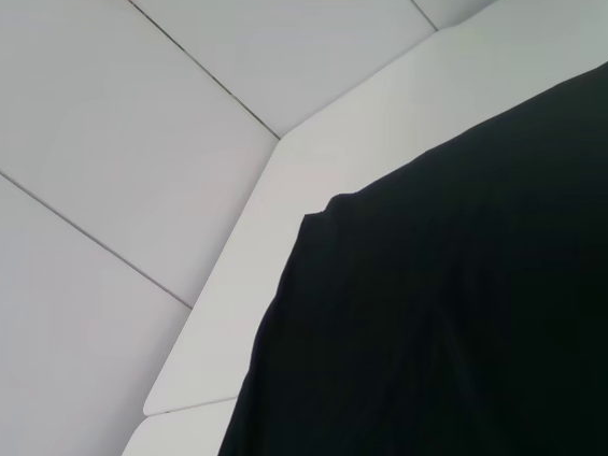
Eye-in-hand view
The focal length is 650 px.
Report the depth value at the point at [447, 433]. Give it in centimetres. 45.7 cm.
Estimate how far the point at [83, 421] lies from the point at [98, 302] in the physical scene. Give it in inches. 6.7 in.
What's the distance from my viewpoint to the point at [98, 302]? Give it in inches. 38.7 in.
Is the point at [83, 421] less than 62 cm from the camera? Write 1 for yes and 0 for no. 0
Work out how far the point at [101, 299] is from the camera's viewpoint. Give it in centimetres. 98.9 cm.
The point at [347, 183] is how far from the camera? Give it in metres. 0.895 m.
